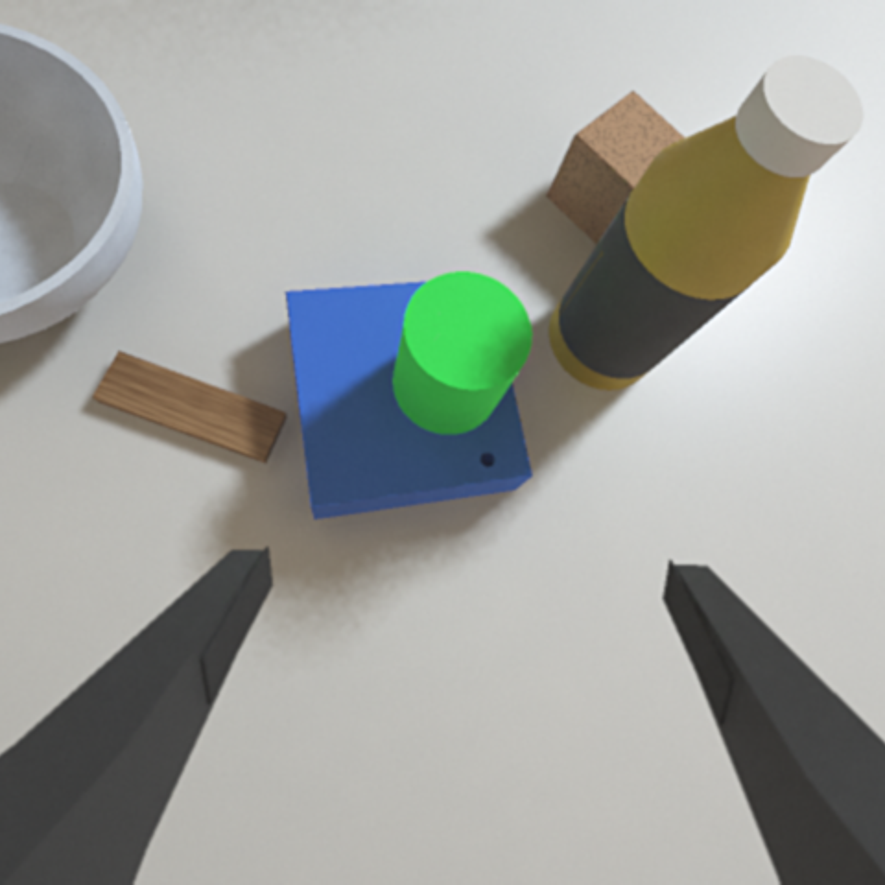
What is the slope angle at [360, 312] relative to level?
approximately 0°
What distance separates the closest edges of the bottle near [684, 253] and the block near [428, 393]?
approximately 3.2 centimetres
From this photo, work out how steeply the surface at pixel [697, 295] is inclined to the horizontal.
approximately 90°
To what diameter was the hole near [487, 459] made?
approximately 0.6 centimetres
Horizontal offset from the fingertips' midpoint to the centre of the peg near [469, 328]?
approximately 9.0 centimetres
